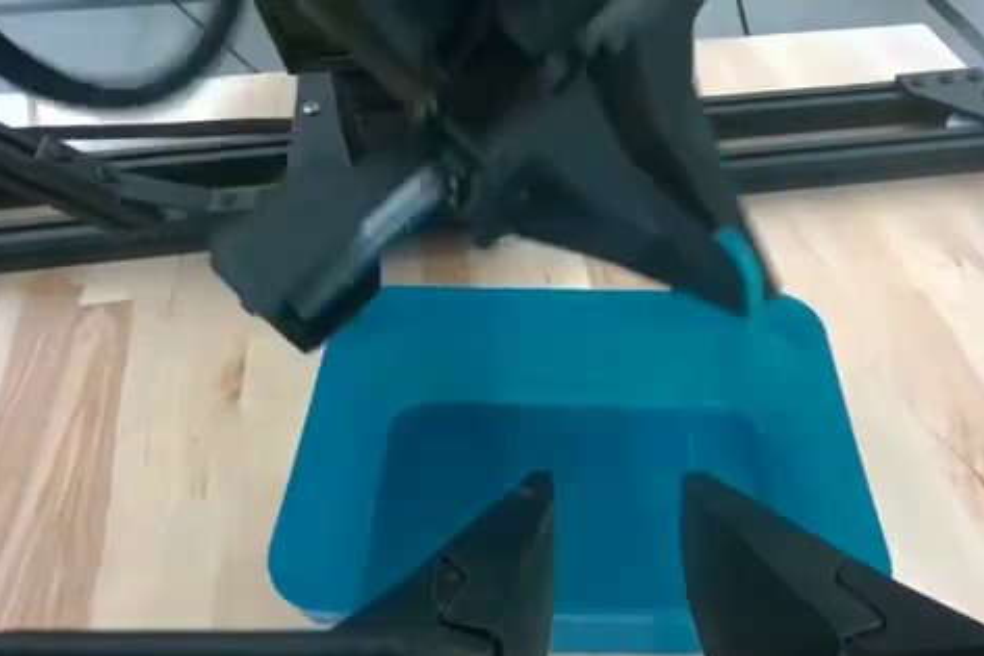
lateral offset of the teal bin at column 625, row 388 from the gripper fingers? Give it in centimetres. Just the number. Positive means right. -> 1.9
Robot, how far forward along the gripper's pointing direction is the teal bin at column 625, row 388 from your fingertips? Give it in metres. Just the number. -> 0.182
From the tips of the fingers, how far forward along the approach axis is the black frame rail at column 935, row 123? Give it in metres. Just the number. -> 0.365
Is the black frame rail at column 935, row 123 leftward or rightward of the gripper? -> right
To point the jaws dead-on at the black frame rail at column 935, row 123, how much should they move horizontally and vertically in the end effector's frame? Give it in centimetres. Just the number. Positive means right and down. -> 23.1, -5.8
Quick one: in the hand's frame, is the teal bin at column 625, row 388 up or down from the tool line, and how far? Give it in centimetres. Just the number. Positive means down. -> 5.3
